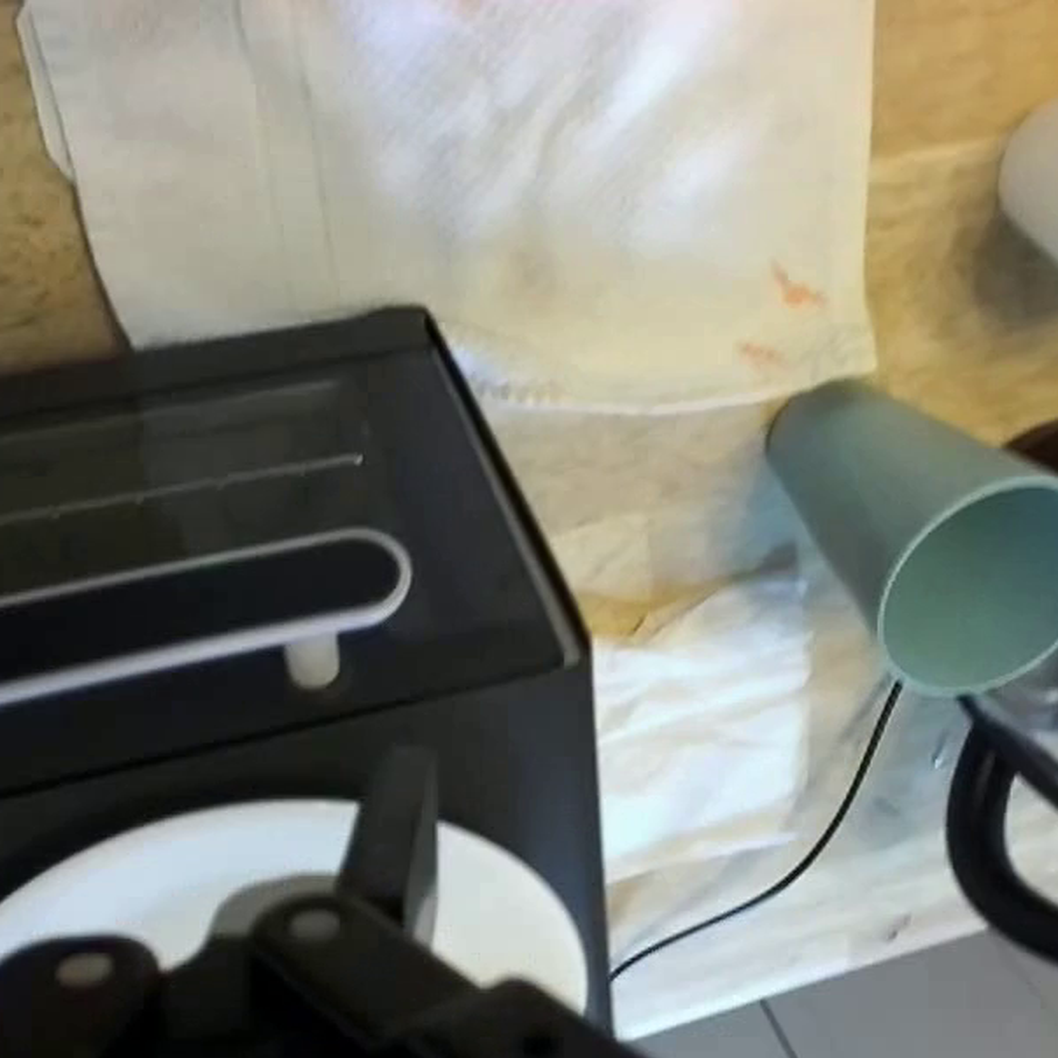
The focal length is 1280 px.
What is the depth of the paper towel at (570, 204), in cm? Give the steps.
Actual span ≈ 27.5 cm
Edges: (81, 204), (864, 204)
Span in pixels = 864 - 81 = 783 px
Distance = focal length · actual span / span in pixels = 1280 · 27.5 / 783 = 45.0 cm
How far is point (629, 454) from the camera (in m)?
0.516
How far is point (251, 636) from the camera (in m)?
0.270
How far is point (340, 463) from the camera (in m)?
0.367
